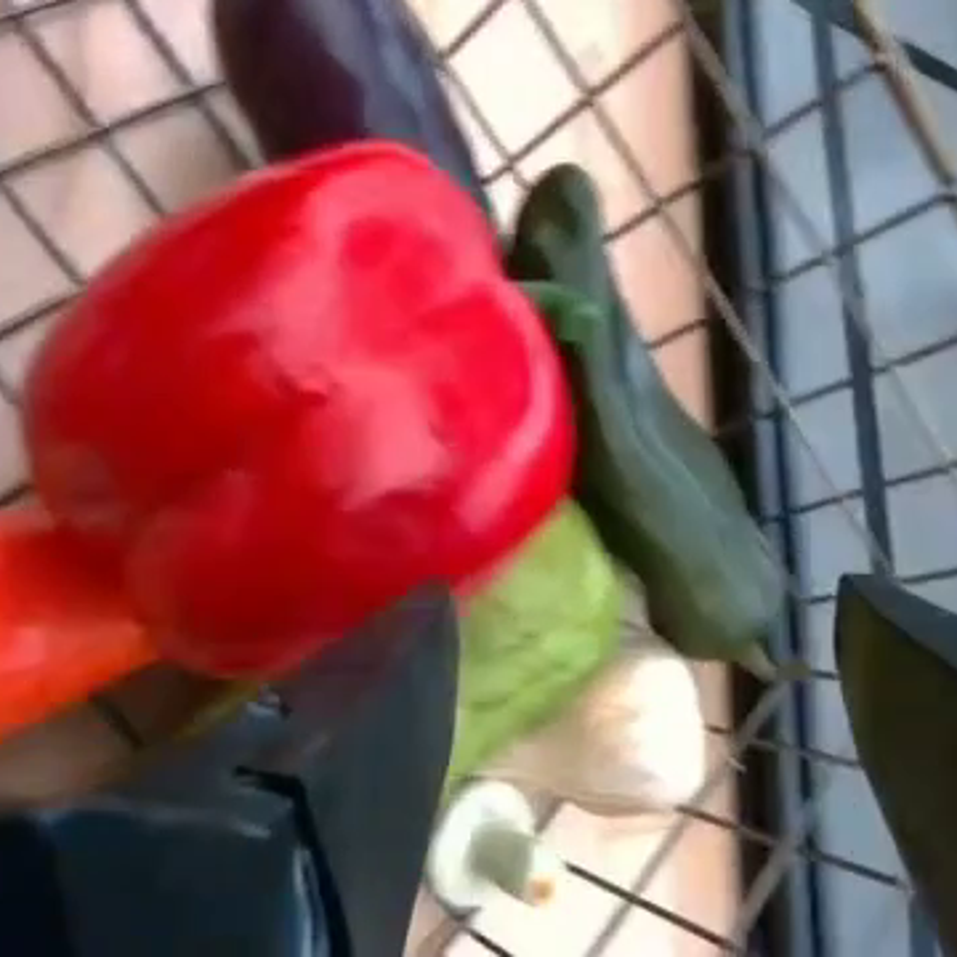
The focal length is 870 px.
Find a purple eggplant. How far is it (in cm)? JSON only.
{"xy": [328, 62], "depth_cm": 16.5}
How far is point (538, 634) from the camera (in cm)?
17.7
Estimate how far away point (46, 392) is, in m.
0.120
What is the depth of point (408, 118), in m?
0.171
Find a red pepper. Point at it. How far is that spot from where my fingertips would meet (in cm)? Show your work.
Where the fingertips would meet: pixel (638, 626), depth ≈ 10.9 cm
Red pepper: pixel (299, 416), depth ≈ 11.9 cm
Ahead = object depth - fingertip depth = 11.9 - 10.9 = 1.0 cm
Right of the fingertips ≈ -4.6 cm
Down from the fingertips ≈ -2.7 cm
Total distance = sqrt(ahead^2 + right^2 + down^2) = sqrt(1.0^2 + (-4.6)^2 + (-2.7)^2) = 5.4 cm
